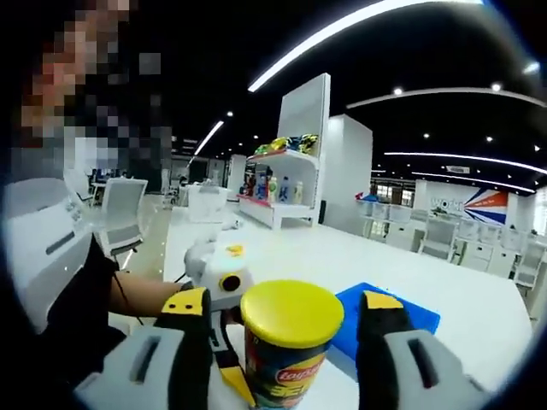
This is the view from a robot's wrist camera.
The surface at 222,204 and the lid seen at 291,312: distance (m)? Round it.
It comes to 1.12 meters.

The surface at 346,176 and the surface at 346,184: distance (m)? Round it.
It comes to 0.13 meters.

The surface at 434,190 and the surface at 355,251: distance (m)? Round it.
It comes to 5.83 meters.

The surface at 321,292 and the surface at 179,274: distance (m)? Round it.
It comes to 0.50 meters.

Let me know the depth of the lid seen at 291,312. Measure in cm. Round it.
Approximately 10 centimeters.

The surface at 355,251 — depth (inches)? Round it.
I'd estimate 34 inches.

